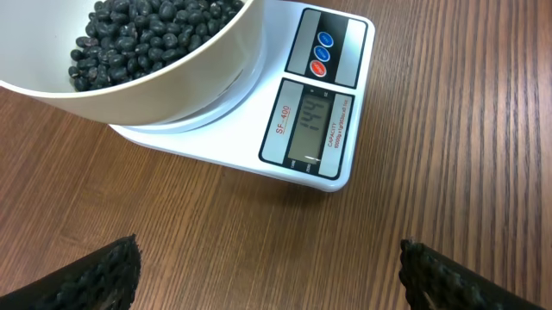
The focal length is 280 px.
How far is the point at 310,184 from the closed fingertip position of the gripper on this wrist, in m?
0.10

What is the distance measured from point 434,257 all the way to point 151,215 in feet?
0.62

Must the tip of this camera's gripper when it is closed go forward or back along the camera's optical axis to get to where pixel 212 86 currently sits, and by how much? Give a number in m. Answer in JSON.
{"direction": "forward", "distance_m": 0.059}

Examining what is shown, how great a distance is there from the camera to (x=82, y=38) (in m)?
0.20

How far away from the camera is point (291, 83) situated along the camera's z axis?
20.9cm

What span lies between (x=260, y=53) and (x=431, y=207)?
0.17 meters

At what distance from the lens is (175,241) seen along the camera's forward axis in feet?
0.65

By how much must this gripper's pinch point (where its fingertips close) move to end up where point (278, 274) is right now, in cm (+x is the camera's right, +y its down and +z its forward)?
(0.1, 4.5, 9.0)

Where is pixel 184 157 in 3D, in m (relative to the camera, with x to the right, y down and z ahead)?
(-0.074, 0.001, 0.220)

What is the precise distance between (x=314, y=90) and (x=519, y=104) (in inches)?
6.18

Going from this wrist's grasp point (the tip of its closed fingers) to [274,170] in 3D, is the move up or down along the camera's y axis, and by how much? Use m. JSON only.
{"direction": "up", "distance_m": 0.024}

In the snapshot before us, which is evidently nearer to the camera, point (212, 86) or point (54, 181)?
point (212, 86)

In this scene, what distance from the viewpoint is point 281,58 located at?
0.22 m

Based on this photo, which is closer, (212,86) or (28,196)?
(212,86)

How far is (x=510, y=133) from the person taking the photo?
0.668ft

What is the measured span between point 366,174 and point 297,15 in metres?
0.14

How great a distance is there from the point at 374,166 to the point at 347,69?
77 millimetres

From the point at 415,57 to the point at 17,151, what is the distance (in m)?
0.35

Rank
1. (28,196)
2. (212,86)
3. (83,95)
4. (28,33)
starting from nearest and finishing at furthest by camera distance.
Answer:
(83,95) → (212,86) → (28,33) → (28,196)

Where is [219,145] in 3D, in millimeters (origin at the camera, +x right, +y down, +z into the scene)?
(-41, -7, 195)

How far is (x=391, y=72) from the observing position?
0.754ft

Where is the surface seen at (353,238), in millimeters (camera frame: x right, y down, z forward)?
(51, 56, 188)

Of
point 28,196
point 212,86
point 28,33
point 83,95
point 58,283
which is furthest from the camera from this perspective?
point 28,196

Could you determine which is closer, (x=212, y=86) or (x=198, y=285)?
(x=212, y=86)

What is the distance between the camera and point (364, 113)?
8.62 inches

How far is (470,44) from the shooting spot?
0.23 meters

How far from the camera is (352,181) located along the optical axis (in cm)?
20.2
